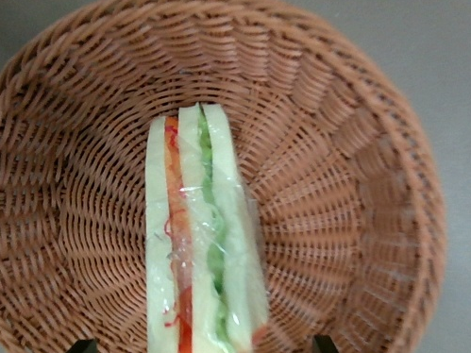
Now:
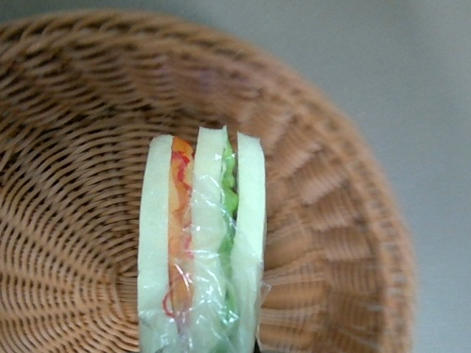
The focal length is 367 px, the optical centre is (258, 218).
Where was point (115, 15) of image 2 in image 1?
[98, 6]
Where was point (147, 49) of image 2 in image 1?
[133, 22]
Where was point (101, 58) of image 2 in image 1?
[100, 46]
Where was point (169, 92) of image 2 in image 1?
[163, 57]
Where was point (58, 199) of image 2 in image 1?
[109, 183]
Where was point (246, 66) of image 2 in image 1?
[214, 3]
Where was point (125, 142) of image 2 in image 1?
[144, 116]
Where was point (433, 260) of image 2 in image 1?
[451, 126]
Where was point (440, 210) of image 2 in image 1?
[442, 77]
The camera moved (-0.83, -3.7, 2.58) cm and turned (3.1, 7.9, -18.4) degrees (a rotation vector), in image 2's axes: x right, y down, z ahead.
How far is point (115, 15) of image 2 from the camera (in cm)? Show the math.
In image 1: (98, 6)
Lens distortion: small
With the camera's turn undone = (98, 6) rotated by (-3.1, -7.9, 18.4) degrees = (118, -28)
Disparity in y = -28 - 15 = -43 px
Pixels from centre = -28 - 218 = -246 px
Depth = (focal length * move down - pixels from centre * move ahead) / disparity = (367 * (-3.7) - (-246) * 2.58) / (-43) = (-1357.9 - (-634.68)) / (-43) = -723.22 / (-43) = 16.8 cm
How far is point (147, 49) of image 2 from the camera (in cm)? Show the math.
In image 1: (133, 22)
Lens distortion: small
With the camera's turn undone = (133, 22) rotated by (-3.1, -7.9, 18.4) degrees = (147, 1)
Disparity in y = 1 - 49 = -48 px
Pixels from centre = 1 - 218 = -217 px
Depth = (focal length * move down - pixels from centre * move ahead) / disparity = (367 * (-3.7) - (-217) * 2.58) / (-48) = (-1357.9 - (-559.86)) / (-48) = -798.04 / (-48) = 16.6 cm
